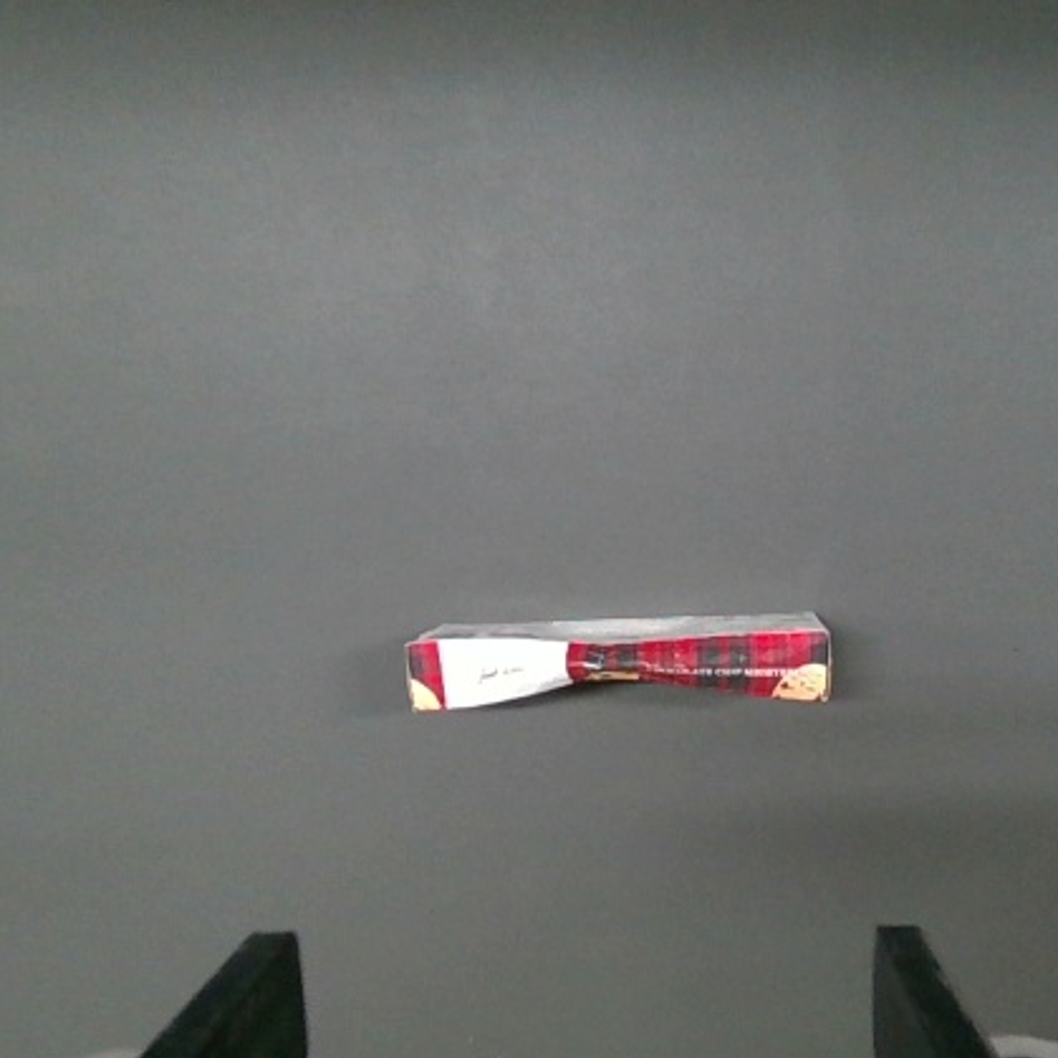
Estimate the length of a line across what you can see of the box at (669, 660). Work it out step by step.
Actual size ≈ 23.3 cm
Edges: (407, 668), (831, 656)
Size in pixels = √((831 − 407)² + (668 − 656)²) = 424 px
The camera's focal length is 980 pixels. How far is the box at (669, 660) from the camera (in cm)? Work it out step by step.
Distance = focal length × actual size ÷ size in pixels = 980 × 23.3 ÷ 424 = 53.9 cm
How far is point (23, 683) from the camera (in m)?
0.628
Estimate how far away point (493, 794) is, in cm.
63.4
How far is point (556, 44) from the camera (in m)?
0.554
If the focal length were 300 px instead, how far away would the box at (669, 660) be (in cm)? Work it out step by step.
Distance = focal length × actual size ÷ size in pixels = 300 × 23.3 ÷ 424 = 16.5 cm
